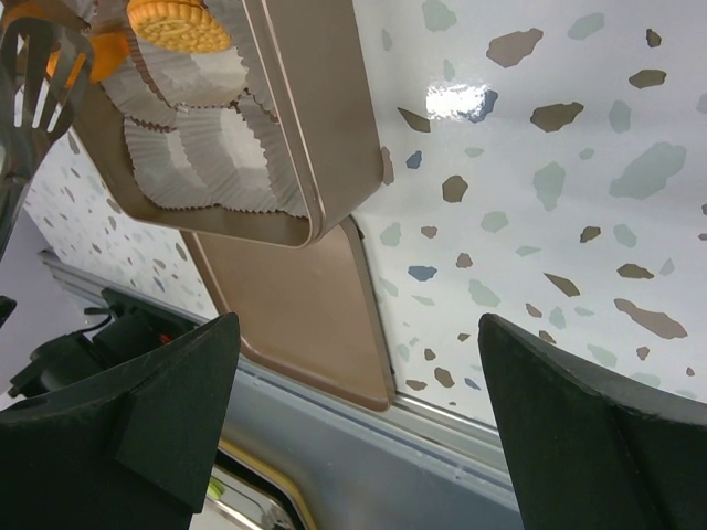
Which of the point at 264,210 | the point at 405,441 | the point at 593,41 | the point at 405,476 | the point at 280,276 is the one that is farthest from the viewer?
the point at 405,476

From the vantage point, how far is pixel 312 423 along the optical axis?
466 mm

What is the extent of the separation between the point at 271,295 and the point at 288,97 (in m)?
0.220

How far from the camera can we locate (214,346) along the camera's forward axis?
0.408 ft

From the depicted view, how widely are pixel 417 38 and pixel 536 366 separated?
0.477 feet

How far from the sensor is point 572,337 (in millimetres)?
224

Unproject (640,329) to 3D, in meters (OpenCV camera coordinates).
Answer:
(0.130, 0.027, 0.201)

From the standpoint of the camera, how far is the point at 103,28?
0.242 meters

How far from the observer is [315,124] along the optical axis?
18.0 cm

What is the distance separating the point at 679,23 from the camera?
0.134 metres

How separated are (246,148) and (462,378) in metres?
0.206

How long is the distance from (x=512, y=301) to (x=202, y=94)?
0.208 metres

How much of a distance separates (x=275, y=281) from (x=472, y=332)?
0.531 ft

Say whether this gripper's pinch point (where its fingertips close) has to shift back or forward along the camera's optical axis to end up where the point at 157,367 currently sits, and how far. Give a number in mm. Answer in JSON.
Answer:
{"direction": "back", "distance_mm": 55}

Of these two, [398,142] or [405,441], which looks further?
[405,441]

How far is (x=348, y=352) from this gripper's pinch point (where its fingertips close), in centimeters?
20.3

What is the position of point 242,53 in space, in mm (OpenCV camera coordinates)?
(-55, -101, 199)

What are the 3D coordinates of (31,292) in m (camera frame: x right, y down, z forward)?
(-0.545, 0.033, 0.707)

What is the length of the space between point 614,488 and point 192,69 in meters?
0.280

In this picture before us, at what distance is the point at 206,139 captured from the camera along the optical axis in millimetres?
269

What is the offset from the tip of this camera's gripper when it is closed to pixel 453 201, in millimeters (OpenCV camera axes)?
(47, -53, 68)

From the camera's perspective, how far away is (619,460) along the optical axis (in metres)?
0.068

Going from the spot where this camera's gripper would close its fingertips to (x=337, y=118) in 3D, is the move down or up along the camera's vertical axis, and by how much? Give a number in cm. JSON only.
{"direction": "up", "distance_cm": 8.6}

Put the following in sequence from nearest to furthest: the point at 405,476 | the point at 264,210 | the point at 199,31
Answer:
the point at 199,31 → the point at 264,210 → the point at 405,476

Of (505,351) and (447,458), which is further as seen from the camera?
(447,458)

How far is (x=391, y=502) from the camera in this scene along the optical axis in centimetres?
47.1

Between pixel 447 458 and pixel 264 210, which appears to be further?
pixel 447 458
